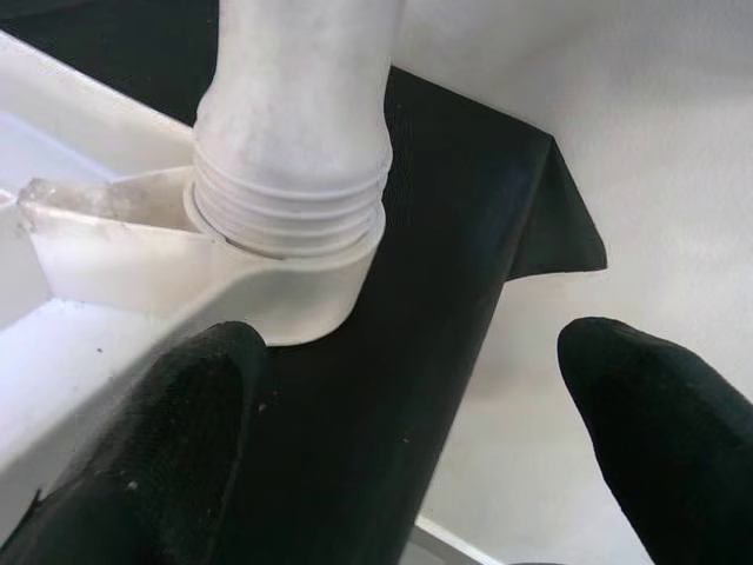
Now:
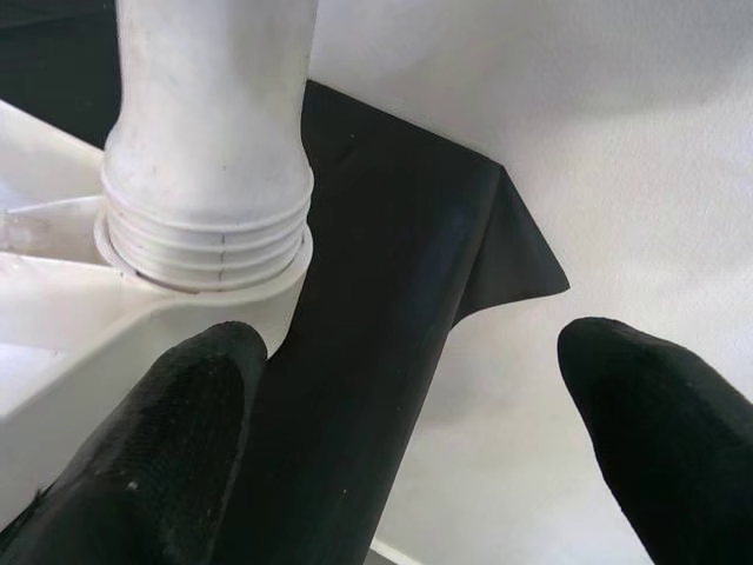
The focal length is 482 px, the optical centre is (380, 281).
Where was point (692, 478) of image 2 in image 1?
on the gripper
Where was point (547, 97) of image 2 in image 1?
[601, 67]
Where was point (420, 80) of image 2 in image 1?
[469, 52]
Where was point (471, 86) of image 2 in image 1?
[521, 57]
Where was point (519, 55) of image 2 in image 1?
[573, 25]
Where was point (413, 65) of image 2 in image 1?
[462, 37]
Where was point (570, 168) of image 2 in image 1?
[621, 140]
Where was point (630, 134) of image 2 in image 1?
[687, 104]
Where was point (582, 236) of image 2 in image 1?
[632, 208]
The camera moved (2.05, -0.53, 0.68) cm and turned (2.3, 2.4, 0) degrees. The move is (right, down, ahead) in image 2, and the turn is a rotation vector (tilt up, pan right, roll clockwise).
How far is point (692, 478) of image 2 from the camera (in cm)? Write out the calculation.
Same point in image 1: it moves with the camera, so can't triangulate
Depth by eye ≈ 6.6 cm
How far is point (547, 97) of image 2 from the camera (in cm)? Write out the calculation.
Same point in image 1: (601, 67)
Lens distortion: small
Corrected for the turn = (601, 67) rotated by (-2.3, -2.4, 0) degrees = (574, 93)
Disparity in x = 574 - 547 = 27 px
Pixels from centre = 574 - 380 = 194 px
Depth = (focal length · move right - pixels from centre · move ahead) / disparity = (482 · 2.05 - 194 · 0.68) / 27 = (988.1 - 131.92) / 27 = 856.18 / 27 = 31.7 cm
